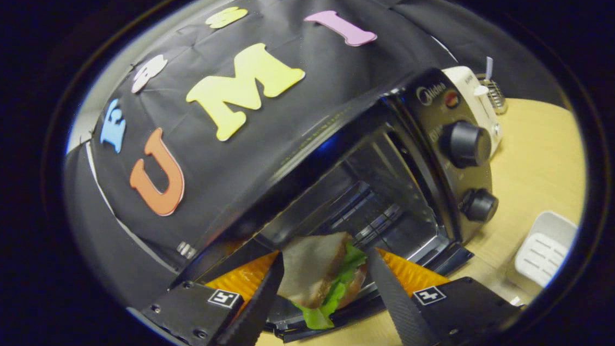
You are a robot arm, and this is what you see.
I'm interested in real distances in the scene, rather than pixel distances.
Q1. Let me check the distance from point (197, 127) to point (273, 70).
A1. Approx. 0.319 metres.

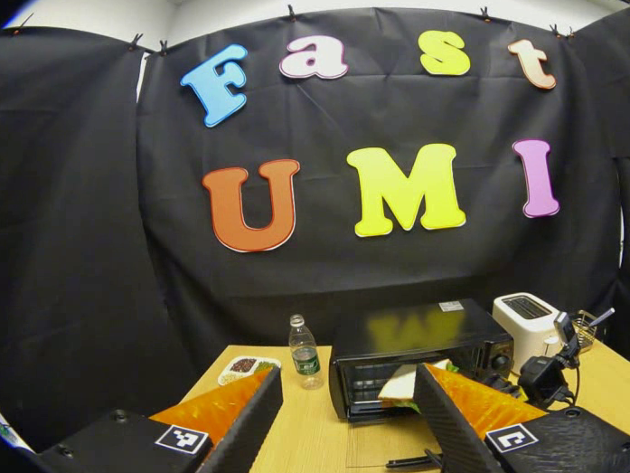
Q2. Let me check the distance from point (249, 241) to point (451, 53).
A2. Approx. 0.990 metres.

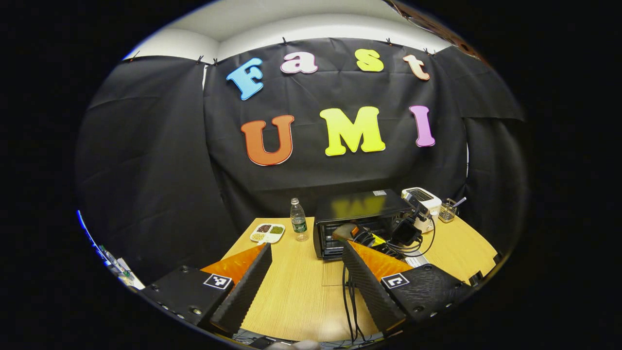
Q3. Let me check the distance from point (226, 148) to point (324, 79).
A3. Approx. 0.717 metres.

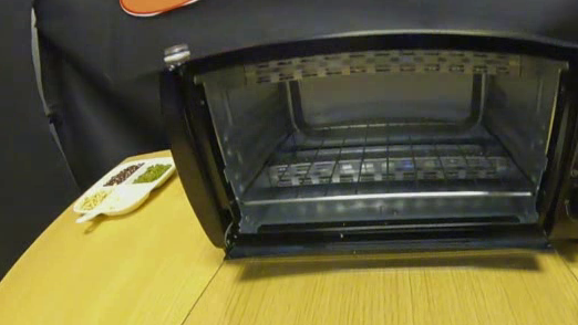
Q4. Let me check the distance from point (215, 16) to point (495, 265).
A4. Approx. 0.619 metres.

